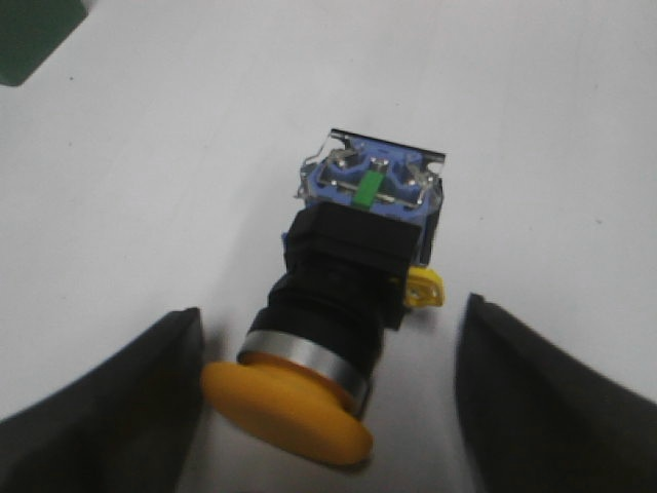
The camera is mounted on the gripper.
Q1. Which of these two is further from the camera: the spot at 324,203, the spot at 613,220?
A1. The spot at 613,220

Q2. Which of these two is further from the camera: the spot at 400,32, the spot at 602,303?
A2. The spot at 400,32

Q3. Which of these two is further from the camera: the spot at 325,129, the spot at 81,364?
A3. The spot at 325,129

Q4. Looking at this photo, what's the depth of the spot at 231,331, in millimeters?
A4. 141 mm

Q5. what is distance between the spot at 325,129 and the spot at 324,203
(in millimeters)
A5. 61 mm

